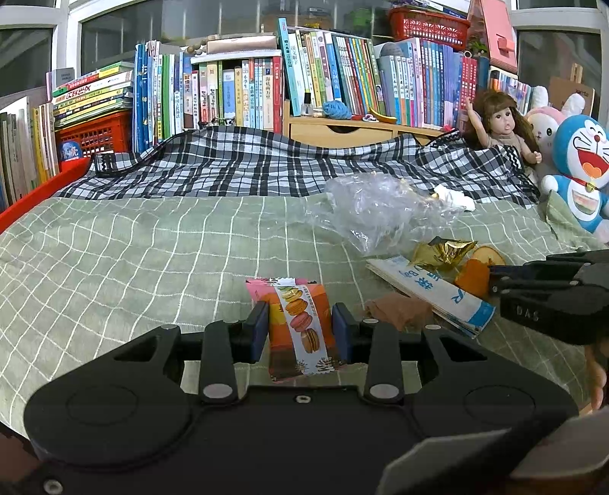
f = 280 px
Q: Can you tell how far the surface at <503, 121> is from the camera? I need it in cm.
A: 47.5 cm
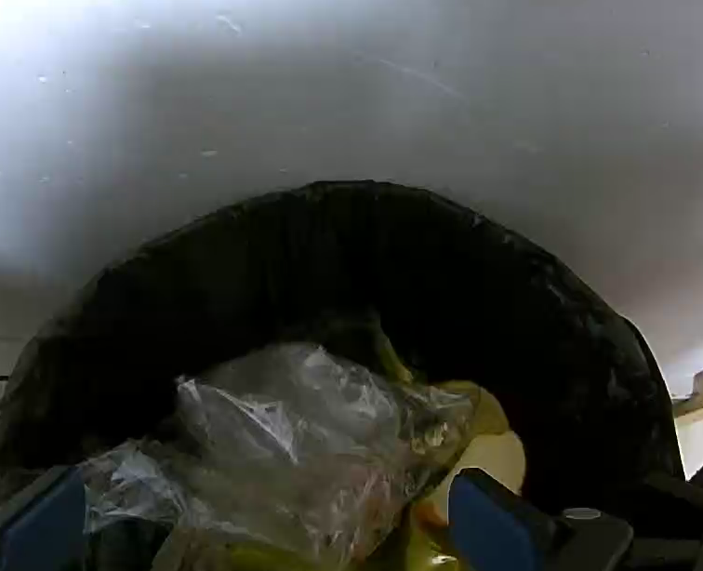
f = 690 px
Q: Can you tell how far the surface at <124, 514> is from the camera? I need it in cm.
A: 27.6 cm
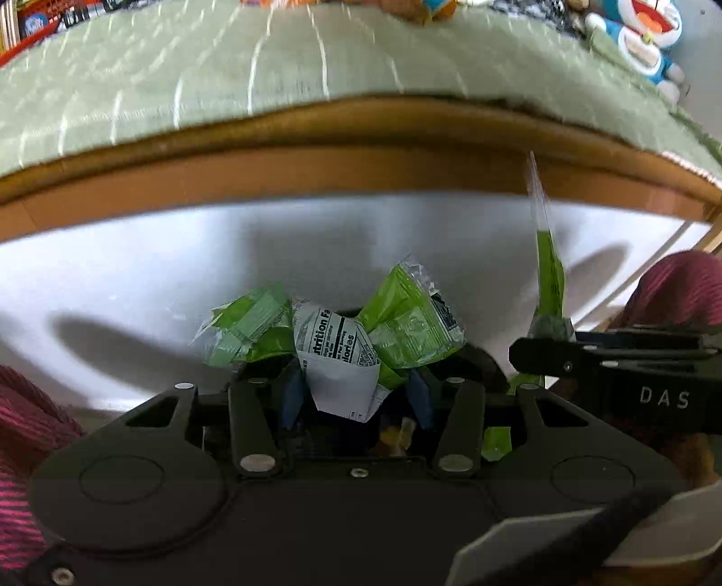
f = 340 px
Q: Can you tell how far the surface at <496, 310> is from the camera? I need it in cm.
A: 40.0 cm
